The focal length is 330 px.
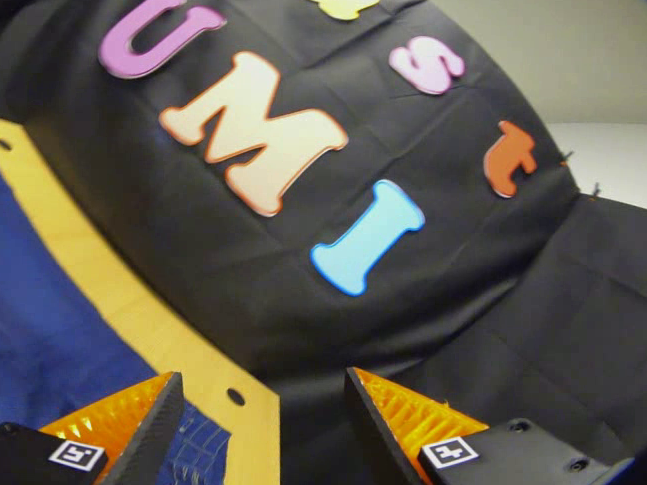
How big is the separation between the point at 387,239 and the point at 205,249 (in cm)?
44.3

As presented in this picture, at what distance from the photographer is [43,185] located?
22.64 inches

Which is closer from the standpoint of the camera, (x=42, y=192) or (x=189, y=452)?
(x=189, y=452)

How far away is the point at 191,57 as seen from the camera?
1.993 feet

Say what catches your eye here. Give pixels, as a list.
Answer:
- waist (197,474)

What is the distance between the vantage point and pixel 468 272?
867 millimetres

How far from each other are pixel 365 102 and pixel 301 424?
105.4 cm

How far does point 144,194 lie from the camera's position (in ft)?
2.119

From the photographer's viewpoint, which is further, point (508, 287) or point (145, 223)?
point (508, 287)

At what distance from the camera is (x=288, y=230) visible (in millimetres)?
736

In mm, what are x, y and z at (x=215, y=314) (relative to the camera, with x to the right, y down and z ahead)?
(-258, 202, 731)

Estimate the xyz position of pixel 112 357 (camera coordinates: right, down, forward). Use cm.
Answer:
(-34.3, 22.7, 41.9)

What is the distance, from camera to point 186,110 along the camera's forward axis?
24.77 inches

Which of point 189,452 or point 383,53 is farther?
point 383,53

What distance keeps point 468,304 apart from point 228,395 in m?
0.729

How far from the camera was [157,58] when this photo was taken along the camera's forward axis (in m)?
0.575

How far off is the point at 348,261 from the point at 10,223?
74.6 cm

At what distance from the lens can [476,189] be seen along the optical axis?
85.0 centimetres
